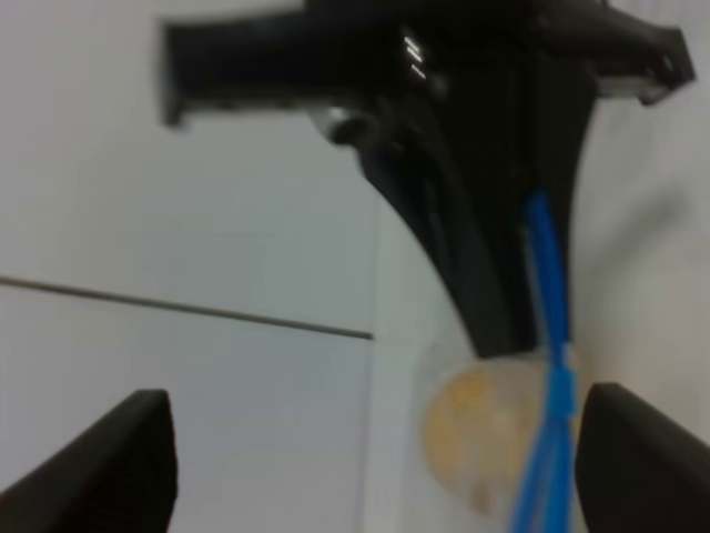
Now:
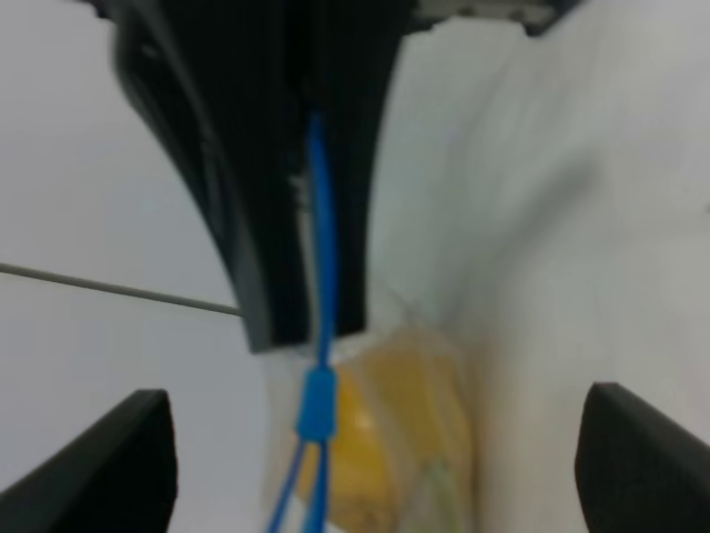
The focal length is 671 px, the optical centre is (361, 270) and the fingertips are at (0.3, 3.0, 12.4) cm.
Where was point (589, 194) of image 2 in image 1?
[676, 222]
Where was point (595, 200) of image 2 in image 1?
[682, 227]
